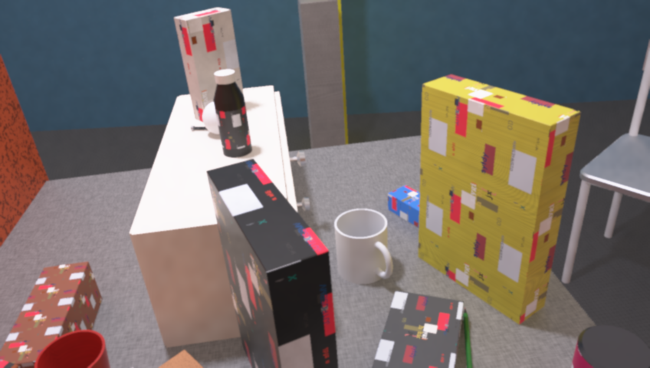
Q1. Give the depth of the mug at (x=362, y=251) relative to the camera.
A1. ~79.5cm.

Q2. 20cm — is the box at (x=274, y=271) closer than that to the camera?
A2. No.

Q3. What's the z-distance of the bottle at (x=231, y=116) from the camera?
A3. ~77.5cm.

Q4. What is the distance between the camera and the surface at (x=70, y=294)?
A4. ~73.6cm.

Q5. Give the depth of the surface at (x=73, y=256) relative to the camera.
A5. ~94.9cm.

Q6. Depth order question: does the surface at (x=209, y=100) come after the surface at (x=82, y=363) going away from the camera?
A6. Yes.

